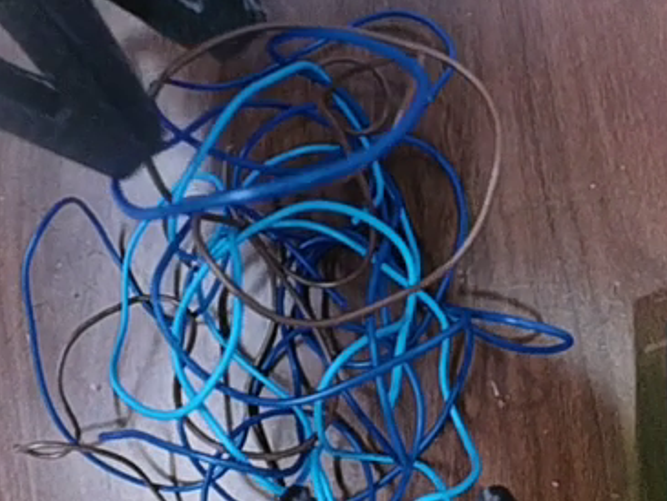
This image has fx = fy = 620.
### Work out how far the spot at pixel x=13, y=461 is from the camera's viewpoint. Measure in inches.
7.6

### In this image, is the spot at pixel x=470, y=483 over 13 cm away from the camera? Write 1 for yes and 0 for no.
1

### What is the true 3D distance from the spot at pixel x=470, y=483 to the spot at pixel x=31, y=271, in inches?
6.2

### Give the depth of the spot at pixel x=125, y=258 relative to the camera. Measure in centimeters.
19.0

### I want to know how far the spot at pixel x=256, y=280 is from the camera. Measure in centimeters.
18.1

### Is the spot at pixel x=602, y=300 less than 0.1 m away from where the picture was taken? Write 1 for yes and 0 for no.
0

